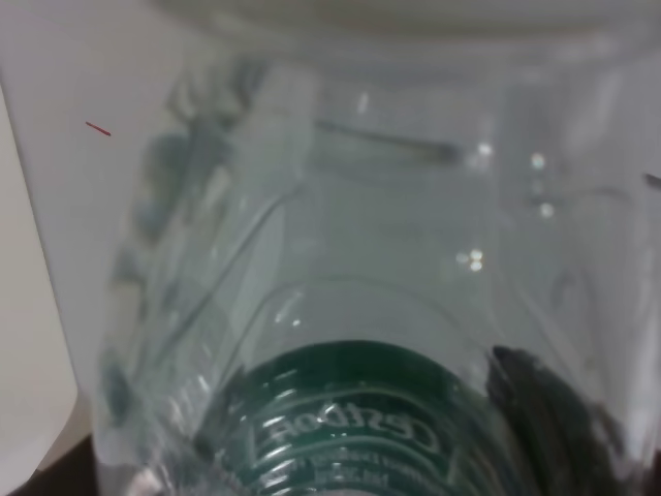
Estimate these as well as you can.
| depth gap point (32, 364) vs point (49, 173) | 8.1 centimeters |
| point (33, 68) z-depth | 27.1 centimeters |
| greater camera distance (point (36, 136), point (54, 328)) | point (54, 328) |
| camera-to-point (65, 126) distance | 28.6 centimeters |
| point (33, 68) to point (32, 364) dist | 19.6 centimeters |
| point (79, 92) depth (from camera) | 27.4 centimeters |
